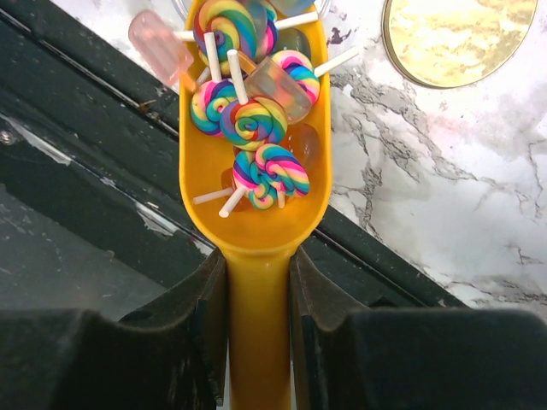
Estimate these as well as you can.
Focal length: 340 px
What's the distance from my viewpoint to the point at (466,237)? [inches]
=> 10.4 in
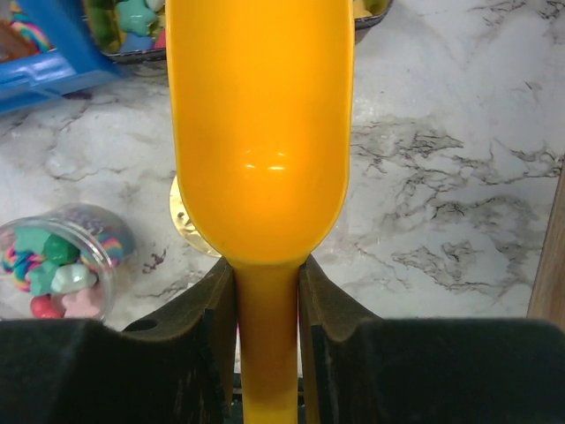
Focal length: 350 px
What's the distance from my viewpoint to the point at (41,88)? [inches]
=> 7.5 in
